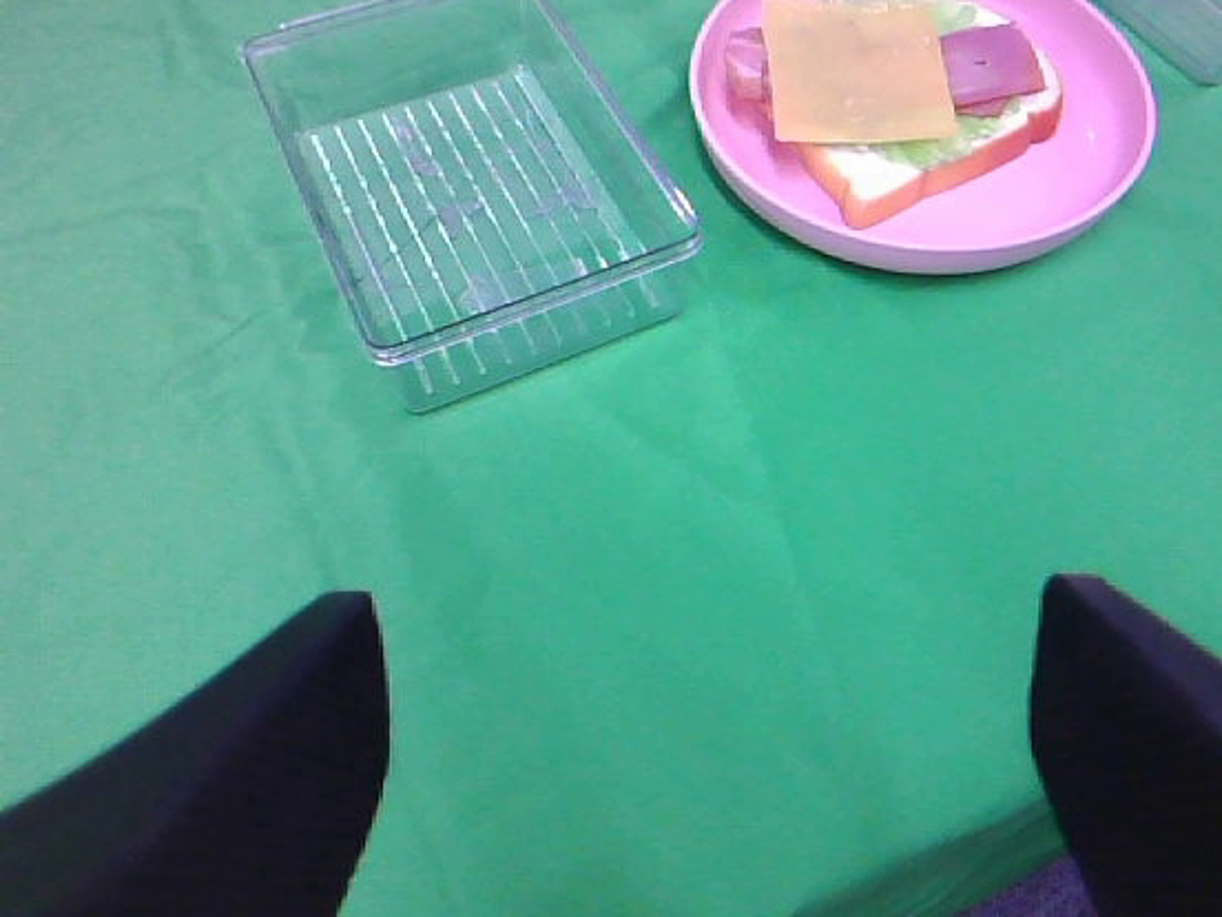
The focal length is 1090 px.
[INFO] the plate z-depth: 49.3 cm
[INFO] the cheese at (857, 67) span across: 7.9 cm
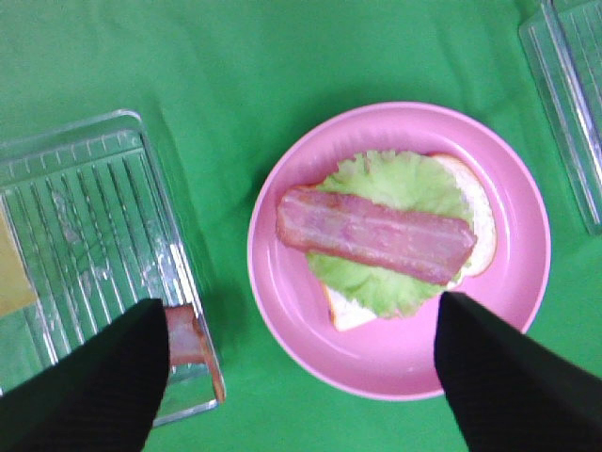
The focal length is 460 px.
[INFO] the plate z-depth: 34.0 cm
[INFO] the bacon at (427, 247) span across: 4.1 cm
